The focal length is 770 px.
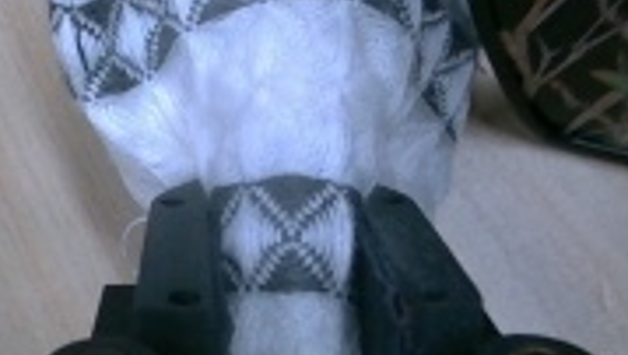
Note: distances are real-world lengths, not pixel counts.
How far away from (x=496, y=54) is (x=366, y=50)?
2.3 cm

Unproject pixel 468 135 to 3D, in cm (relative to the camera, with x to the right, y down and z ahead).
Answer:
(2.7, -0.7, 14.3)

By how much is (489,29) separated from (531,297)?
57mm

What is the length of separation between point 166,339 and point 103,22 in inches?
1.93

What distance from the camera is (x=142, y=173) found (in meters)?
0.095

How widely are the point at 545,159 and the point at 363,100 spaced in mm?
65

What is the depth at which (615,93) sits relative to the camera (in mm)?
126

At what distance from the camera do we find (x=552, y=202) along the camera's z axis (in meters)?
0.142

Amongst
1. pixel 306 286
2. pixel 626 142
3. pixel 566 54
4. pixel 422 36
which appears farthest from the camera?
pixel 626 142

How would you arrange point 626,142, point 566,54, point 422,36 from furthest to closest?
point 626,142
point 566,54
point 422,36

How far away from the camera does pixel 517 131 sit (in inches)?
5.67

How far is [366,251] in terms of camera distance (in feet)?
0.263

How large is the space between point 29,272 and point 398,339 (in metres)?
0.080

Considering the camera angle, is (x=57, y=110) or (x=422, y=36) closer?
(x=422, y=36)

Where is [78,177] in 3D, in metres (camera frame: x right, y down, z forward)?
(-0.042, 0.000, 0.132)

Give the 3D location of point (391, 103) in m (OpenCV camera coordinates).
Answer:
(0.009, -0.009, 0.093)

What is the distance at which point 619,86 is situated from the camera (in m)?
0.124

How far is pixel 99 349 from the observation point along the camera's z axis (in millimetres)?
68

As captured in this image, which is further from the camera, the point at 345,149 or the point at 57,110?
the point at 57,110

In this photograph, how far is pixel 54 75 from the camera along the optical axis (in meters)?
0.134

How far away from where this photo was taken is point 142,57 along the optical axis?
9.7cm

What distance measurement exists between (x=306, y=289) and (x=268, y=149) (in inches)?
0.67
